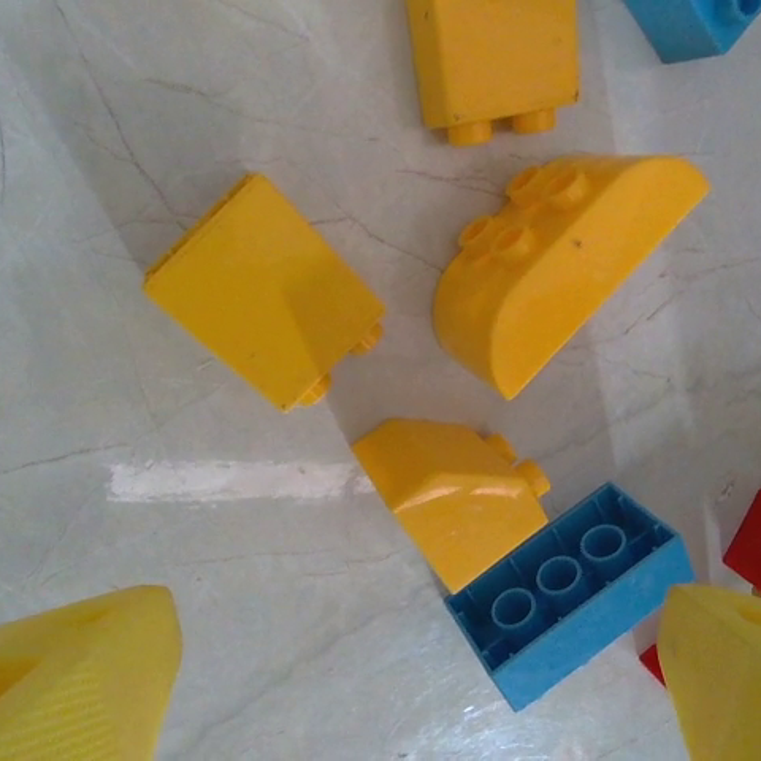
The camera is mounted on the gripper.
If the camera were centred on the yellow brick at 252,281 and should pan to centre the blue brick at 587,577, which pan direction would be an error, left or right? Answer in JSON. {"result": "left"}
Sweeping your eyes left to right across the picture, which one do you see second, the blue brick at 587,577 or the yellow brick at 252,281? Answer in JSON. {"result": "the blue brick"}
